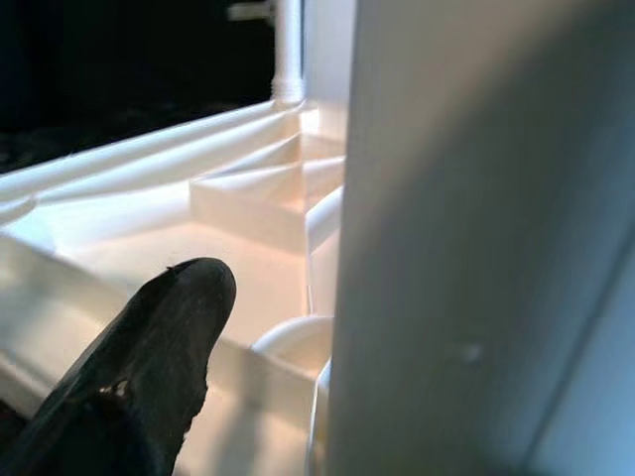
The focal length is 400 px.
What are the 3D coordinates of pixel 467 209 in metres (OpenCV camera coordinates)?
(0.026, -0.004, 0.070)

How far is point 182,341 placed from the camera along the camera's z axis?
7.1cm

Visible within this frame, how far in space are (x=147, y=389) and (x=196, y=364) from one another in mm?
18

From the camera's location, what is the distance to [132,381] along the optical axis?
5.8 centimetres

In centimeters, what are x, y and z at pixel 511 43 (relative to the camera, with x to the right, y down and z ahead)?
(2.9, -2.9, 6.0)

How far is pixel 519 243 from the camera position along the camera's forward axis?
0.220 ft

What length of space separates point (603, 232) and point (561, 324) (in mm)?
17

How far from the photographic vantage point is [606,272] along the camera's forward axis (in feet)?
0.21

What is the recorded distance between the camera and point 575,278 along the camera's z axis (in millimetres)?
66

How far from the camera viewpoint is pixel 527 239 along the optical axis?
0.217 ft

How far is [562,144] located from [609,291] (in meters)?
0.03

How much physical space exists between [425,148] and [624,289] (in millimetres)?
40

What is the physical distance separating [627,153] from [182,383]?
3.16 inches

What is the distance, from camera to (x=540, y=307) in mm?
69

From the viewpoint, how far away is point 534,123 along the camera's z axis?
61 mm

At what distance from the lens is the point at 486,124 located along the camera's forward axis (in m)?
0.07

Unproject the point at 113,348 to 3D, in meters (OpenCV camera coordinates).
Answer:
(-0.033, 0.019, 0.063)
